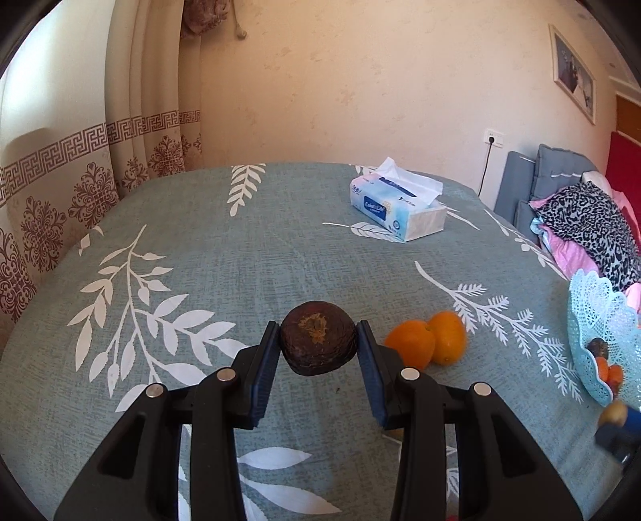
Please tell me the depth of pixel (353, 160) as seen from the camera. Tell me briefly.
Around 104.1 cm.
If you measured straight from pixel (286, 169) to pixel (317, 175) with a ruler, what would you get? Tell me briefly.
Roughly 6.0 cm.
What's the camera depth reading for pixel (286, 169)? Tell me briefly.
43.3 cm, roughly.
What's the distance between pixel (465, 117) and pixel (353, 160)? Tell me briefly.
69.0 cm
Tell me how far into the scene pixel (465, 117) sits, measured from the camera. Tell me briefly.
Roughly 95.1 cm from the viewpoint.
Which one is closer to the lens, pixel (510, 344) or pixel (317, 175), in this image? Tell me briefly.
Pixel (510, 344) is closer to the camera.
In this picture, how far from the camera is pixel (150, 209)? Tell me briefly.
That's 33.2 cm.
